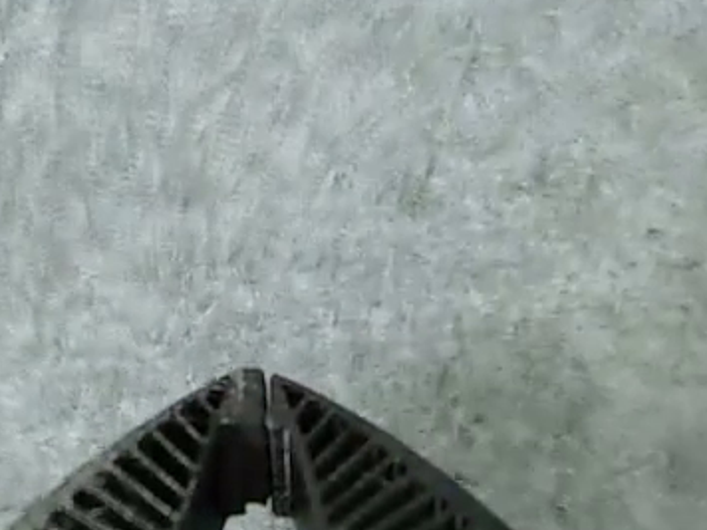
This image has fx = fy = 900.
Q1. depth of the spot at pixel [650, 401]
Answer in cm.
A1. About 15.0 cm.

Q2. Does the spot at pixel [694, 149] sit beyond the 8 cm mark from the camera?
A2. Yes.

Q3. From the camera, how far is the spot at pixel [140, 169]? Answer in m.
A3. About 0.166 m.

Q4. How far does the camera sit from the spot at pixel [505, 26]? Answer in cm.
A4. About 16.9 cm.

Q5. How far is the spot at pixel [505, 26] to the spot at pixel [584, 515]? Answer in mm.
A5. About 87 mm.

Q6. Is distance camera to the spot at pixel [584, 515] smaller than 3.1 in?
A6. No.

